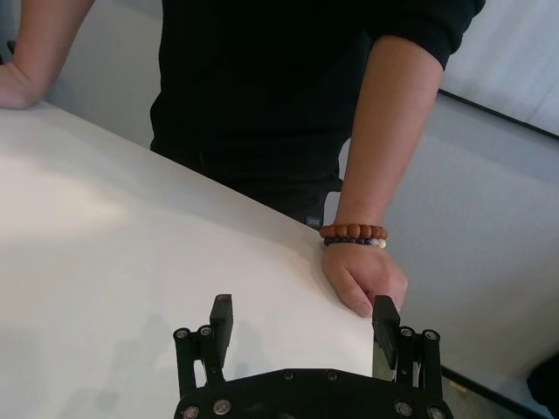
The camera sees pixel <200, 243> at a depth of 0.352 m.
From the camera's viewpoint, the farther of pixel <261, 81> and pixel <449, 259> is pixel <449, 259>.
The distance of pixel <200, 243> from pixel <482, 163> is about 1.074 m.
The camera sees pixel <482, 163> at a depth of 1.108 m.
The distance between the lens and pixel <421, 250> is 1.273 m.
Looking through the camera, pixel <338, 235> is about 0.387 m away.
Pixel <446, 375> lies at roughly 1.420 m from the camera.
